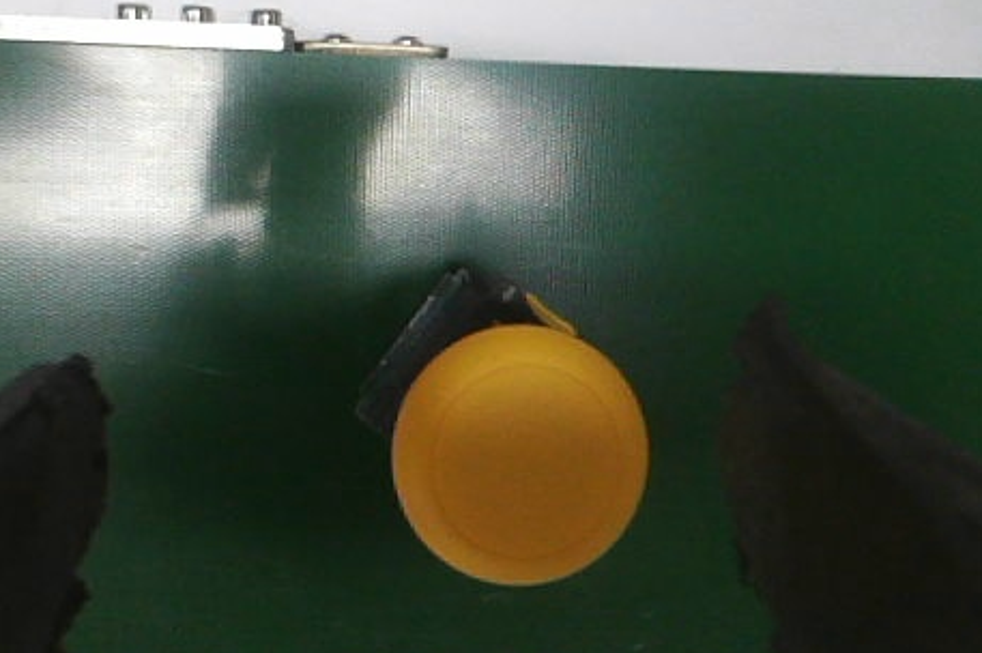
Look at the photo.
Does the yellow button seen at [523, 441] stretch wider than 0.8 inches? Write 1 for yes and 0 for no.
Answer: 1
Please tell me the depth of the yellow button seen at [523, 441] as seen from the camera.
Answer: 6.2 inches.
